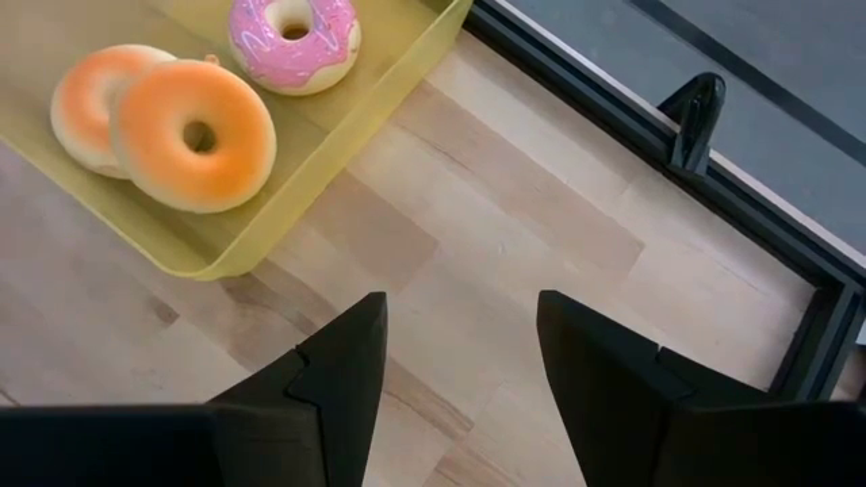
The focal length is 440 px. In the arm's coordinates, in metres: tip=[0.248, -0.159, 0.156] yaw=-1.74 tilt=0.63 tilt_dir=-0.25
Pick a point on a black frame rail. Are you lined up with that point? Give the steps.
Black frame rail: at (671, 149)
Where the gripper would land if lowered vertically: (434, 342)
Gap right in the image ≈ 0.163 m
Gap up in the image ≈ 0.130 m
Image right, in the arm's axes = (cos(yaw), sin(yaw)) = (cos(-1.74), sin(-1.74)) = (-0.168, -0.986)
Image up, in the arm's axes = (-sin(yaw), cos(yaw)) = (0.986, -0.168)
Move = gap right × image right + gap up × image up = 0.163 × (-0.168, -0.986) + 0.130 × (0.986, -0.168) = (0.101, -0.183) m
New position = tip + move = (0.248, -0.159) + (0.101, -0.183) = (0.349, -0.342) m
Distance to move = √(0.101² + (-0.183)²) = 0.209 m
Lined up (within 0.02 m)? 0.209 ≥ 0.02, so no
